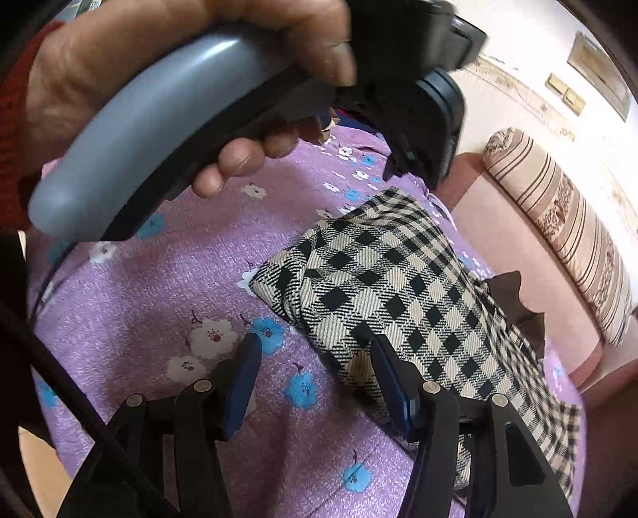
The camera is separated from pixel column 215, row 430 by 6 cm.
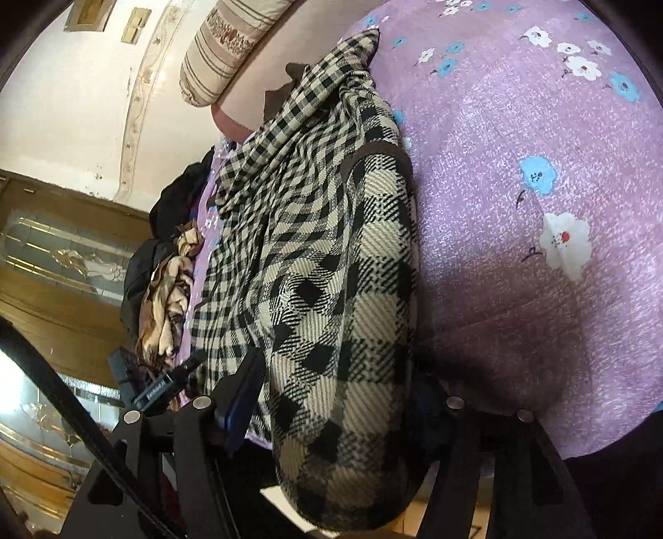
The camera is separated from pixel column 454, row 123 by 11 cm.
